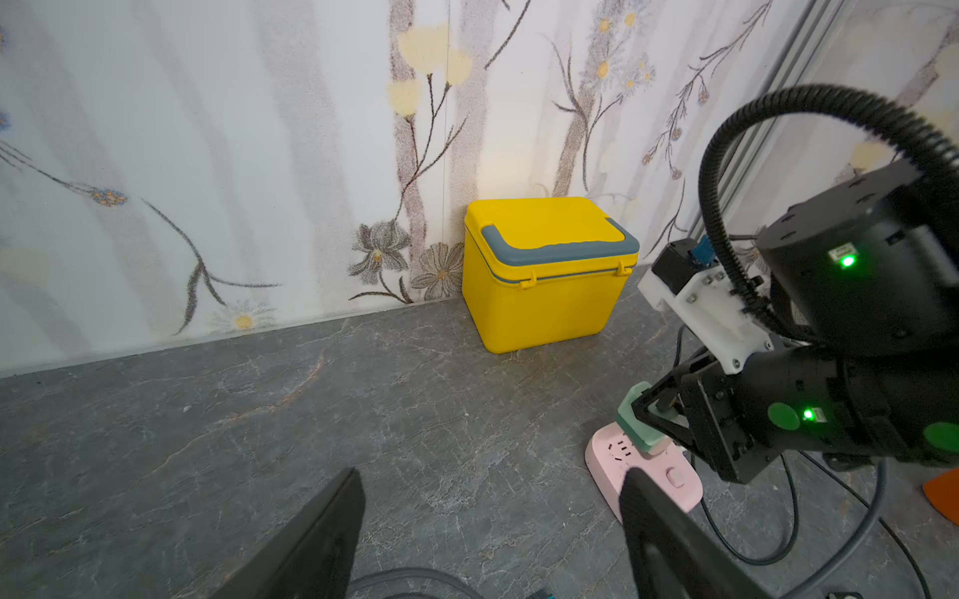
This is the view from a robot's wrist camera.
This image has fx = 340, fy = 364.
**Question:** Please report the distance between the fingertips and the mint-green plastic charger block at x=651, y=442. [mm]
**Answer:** About 278 mm

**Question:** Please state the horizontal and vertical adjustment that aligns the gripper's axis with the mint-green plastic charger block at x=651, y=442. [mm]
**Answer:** Right by 153 mm; down by 168 mm

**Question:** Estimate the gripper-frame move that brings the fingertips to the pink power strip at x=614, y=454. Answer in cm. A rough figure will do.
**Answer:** Right by 13 cm; down by 21 cm; forward by 18 cm

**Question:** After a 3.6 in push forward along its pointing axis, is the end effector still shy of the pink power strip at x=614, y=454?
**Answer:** Yes

